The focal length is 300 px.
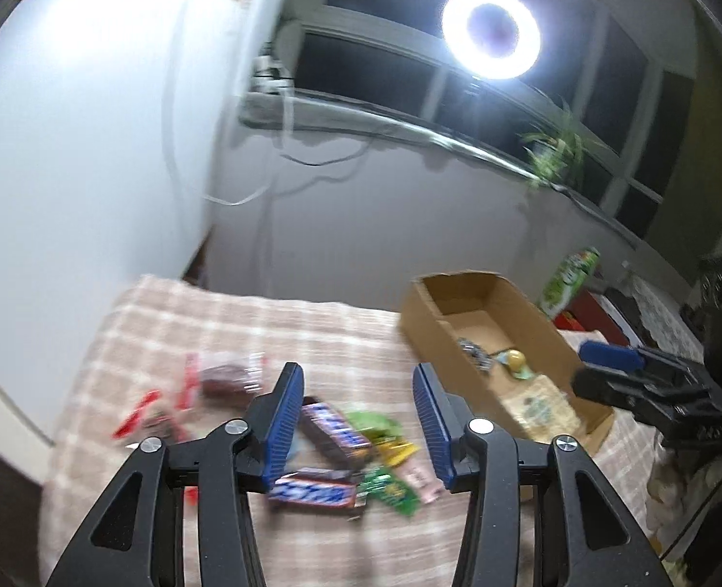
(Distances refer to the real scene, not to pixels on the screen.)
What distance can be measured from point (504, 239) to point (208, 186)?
0.80m

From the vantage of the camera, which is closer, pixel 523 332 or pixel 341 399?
pixel 341 399

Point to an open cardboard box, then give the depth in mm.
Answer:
(418, 310), 308 mm

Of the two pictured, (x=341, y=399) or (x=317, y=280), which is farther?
(x=317, y=280)

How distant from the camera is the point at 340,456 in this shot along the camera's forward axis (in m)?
0.19

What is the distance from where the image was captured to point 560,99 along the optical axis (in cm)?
116.2

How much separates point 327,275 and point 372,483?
647 millimetres

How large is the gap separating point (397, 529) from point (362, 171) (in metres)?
0.66

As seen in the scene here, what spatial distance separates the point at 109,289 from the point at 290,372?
0.936 ft

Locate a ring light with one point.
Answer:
(493, 32)

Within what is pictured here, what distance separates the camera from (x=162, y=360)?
8.75 inches

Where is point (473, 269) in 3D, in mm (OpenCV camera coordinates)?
(343, -73, 858)

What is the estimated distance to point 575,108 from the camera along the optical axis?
118.2 cm

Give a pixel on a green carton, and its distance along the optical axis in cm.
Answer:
(570, 281), 86.3 cm

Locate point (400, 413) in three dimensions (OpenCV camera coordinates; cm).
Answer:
(3.6, 11.0, 25.7)

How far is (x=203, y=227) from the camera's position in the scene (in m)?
0.58

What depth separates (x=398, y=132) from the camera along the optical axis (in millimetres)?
590

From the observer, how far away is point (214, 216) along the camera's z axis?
2.144ft

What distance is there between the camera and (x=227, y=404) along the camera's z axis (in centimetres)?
20.4

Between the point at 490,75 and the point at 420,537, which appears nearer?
the point at 420,537
